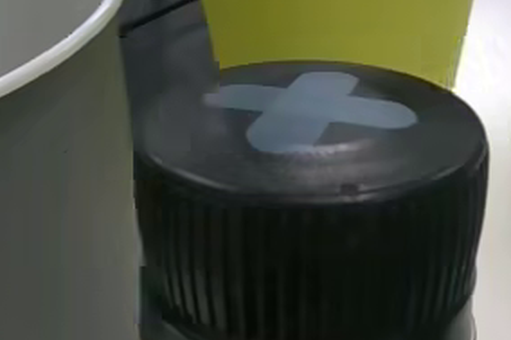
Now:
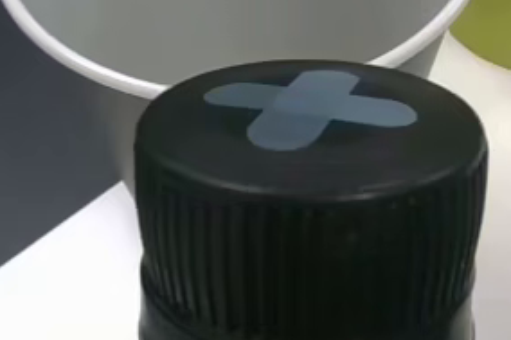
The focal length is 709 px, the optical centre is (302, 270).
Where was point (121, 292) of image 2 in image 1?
out of view
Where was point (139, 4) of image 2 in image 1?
out of view
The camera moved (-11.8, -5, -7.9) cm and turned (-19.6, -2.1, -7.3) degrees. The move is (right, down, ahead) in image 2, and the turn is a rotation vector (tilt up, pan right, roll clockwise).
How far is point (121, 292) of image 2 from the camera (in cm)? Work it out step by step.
In image 1: out of view, so can't triangulate
Depth: about 46.4 cm
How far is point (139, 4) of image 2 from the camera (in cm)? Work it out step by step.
In image 1: out of view, so can't triangulate
Depth: about 41.2 cm
